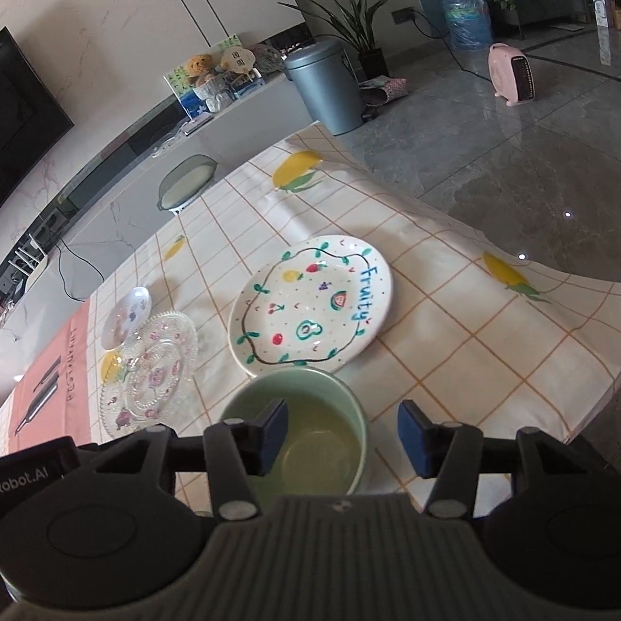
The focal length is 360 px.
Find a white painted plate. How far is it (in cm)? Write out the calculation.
Pixel: (316, 307)
Opposite edges: (238, 363), (383, 258)
Span in the image = √((383 − 238)² + (363 − 258)²) = 179 px
True span ≈ 14.1 cm
Depth = focal length × true span / span in the image = 360 × 14.1 / 179 = 28.4 cm
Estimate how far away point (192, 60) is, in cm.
115.6
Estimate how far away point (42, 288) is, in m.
1.199
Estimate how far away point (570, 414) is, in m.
0.178
